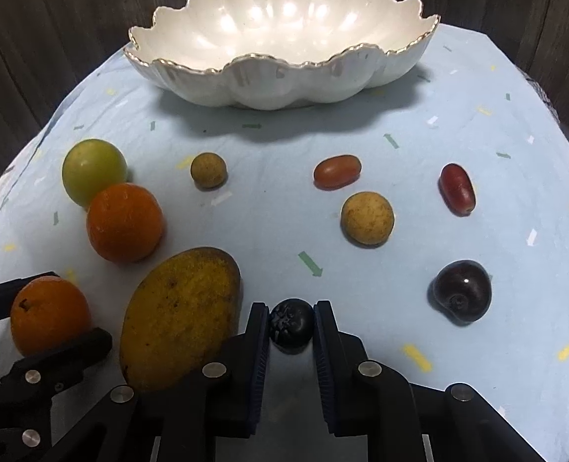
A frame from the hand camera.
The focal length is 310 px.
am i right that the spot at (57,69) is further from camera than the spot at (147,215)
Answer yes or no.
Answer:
yes
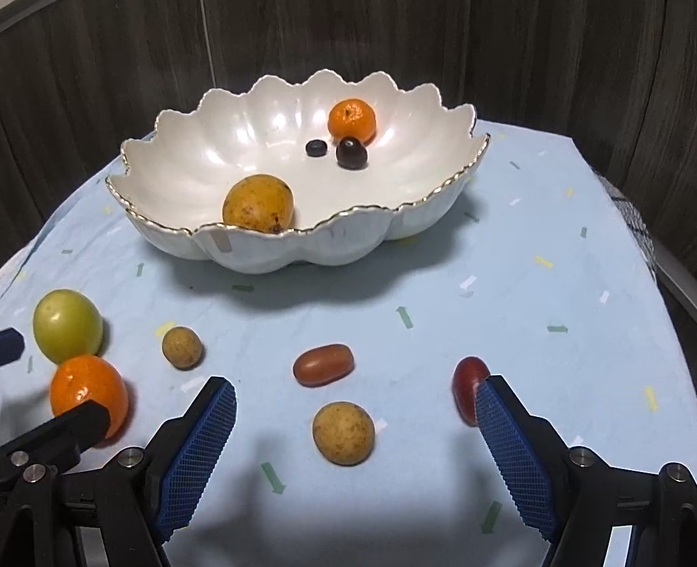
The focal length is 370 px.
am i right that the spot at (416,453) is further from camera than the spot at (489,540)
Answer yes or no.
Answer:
yes
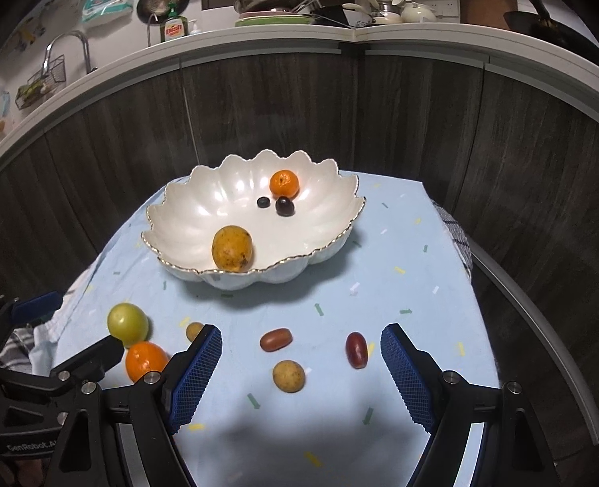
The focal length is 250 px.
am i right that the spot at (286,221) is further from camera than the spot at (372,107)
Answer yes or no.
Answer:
no
